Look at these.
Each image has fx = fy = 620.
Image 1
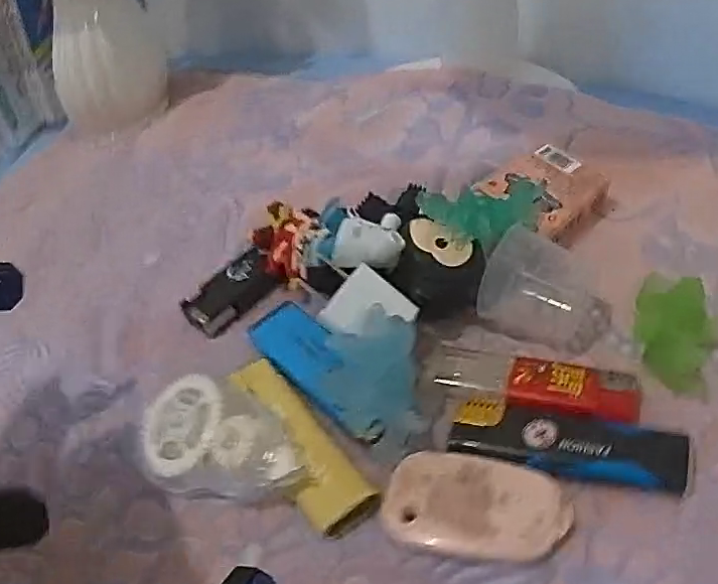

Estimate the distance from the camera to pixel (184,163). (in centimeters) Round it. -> ~40 cm.
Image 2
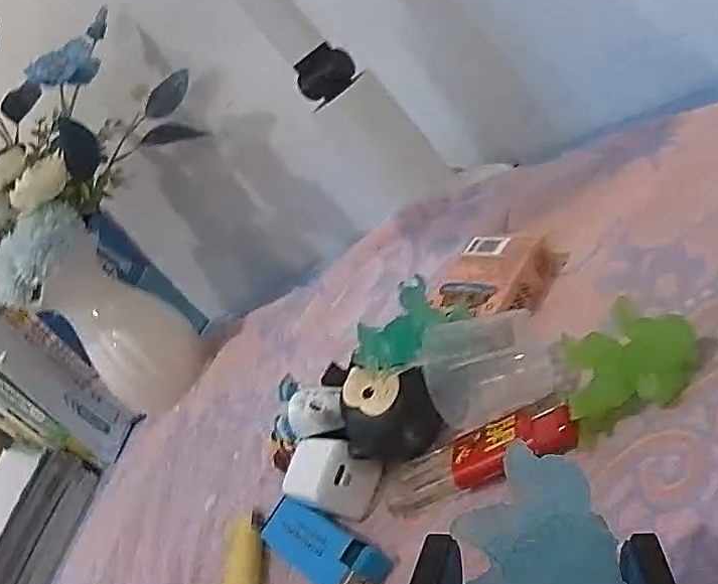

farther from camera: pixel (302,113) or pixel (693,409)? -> Pixel (302,113).
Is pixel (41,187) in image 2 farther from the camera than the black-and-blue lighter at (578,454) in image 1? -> Yes.
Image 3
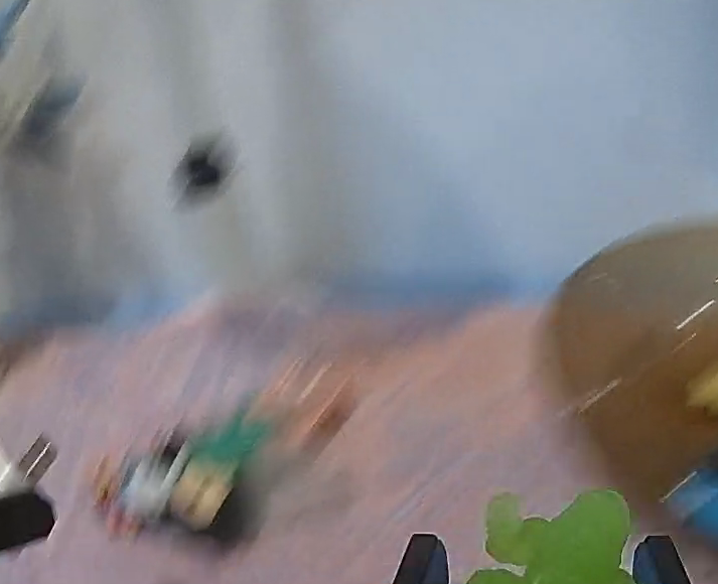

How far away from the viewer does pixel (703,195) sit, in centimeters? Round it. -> ~40 cm.
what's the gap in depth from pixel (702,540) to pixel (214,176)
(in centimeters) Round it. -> ~20 cm.
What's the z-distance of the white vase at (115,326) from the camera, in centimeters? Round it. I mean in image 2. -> ~49 cm.
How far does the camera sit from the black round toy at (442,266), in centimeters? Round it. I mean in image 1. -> ~23 cm.
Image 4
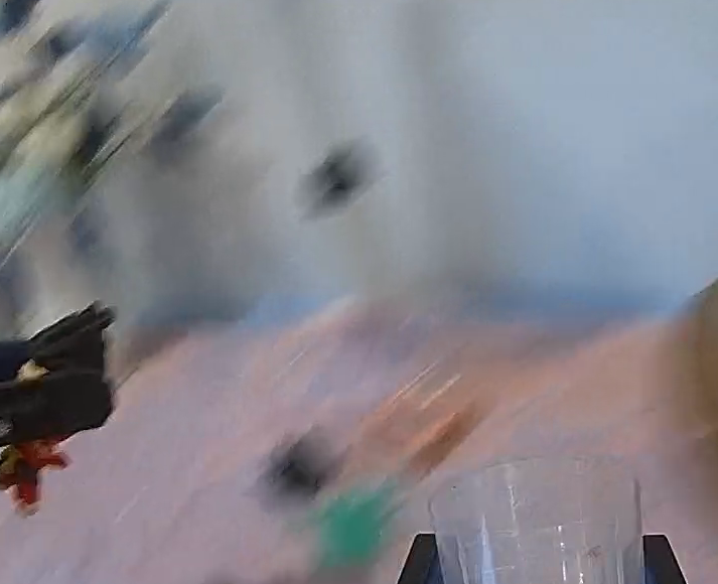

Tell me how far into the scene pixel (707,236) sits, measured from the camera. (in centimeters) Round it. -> ~38 cm.
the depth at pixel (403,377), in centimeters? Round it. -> ~37 cm.
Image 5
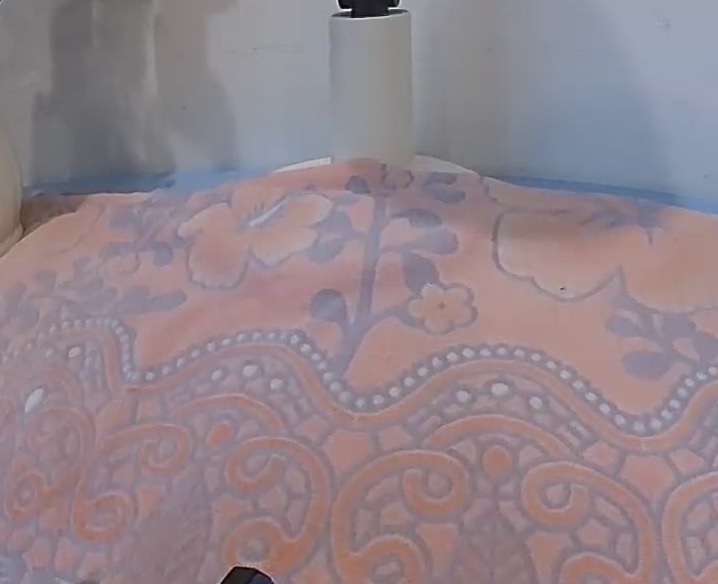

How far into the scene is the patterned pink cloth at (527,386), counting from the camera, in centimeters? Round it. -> ~22 cm.
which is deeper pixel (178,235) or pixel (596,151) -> Pixel (596,151).
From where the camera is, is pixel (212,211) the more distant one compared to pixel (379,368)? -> Yes.
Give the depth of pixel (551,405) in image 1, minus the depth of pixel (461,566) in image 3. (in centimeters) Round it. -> -4 cm.
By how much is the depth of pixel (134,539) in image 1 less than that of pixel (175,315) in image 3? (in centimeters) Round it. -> 25 cm.
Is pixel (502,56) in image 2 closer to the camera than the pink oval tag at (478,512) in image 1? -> No.
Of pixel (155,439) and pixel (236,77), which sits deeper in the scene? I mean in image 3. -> Pixel (236,77).
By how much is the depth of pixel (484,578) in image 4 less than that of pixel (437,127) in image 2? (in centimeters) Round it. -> 33 cm.
